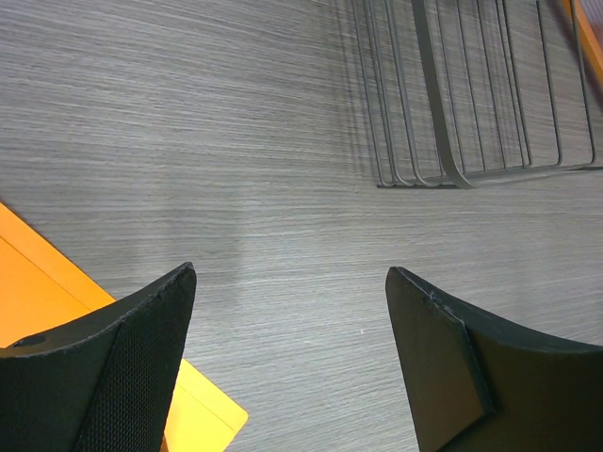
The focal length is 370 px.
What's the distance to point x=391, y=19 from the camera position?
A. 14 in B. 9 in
A
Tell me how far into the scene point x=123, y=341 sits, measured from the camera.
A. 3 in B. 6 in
A
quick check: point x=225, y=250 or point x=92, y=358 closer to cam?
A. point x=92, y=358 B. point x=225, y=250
A
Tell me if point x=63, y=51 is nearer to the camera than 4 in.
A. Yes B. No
B
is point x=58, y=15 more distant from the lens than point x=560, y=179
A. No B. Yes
A
